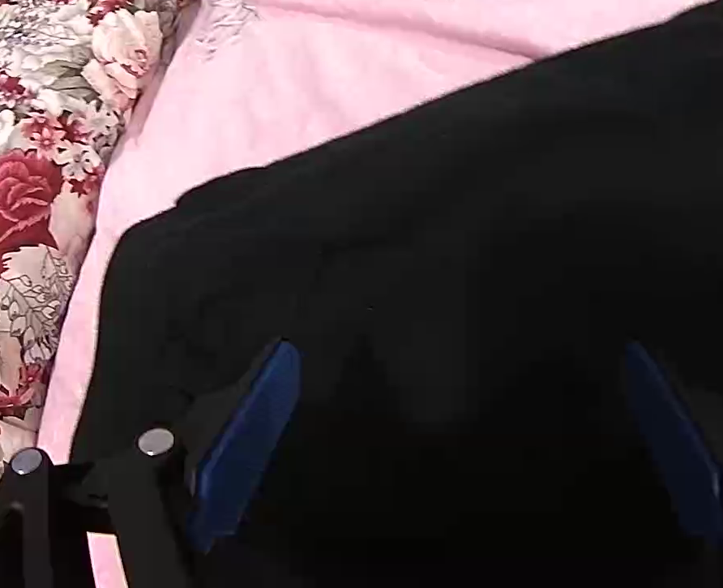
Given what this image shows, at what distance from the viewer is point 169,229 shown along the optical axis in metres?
0.197

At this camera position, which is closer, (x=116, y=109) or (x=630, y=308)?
(x=630, y=308)

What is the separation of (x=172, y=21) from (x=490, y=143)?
328 mm

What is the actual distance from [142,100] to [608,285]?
336 mm

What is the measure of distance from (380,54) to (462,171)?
0.119 metres

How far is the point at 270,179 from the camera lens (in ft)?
0.624

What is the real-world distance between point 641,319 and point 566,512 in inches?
2.11

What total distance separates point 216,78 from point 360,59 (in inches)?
4.32

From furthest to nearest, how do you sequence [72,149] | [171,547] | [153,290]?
1. [72,149]
2. [153,290]
3. [171,547]

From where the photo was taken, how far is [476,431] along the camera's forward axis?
0.125m

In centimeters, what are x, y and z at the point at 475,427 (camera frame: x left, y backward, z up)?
(-2.8, -12.5, -3.6)

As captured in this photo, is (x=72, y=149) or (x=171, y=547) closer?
(x=171, y=547)

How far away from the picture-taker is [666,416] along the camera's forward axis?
8.3cm

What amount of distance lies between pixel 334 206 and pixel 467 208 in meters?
0.046

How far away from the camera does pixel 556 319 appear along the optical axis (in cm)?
12.5

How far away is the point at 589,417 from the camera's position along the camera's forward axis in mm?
113

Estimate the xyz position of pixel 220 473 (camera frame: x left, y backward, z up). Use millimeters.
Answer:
(25, -81, -31)

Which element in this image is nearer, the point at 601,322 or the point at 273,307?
the point at 601,322

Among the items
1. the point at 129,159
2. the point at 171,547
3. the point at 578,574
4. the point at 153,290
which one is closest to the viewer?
the point at 171,547

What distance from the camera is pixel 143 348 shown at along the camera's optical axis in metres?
0.179

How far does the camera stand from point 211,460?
7.9cm

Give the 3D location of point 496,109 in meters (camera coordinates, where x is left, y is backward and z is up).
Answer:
(-0.046, -0.159, 0.063)

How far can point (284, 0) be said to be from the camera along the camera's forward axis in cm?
29.1
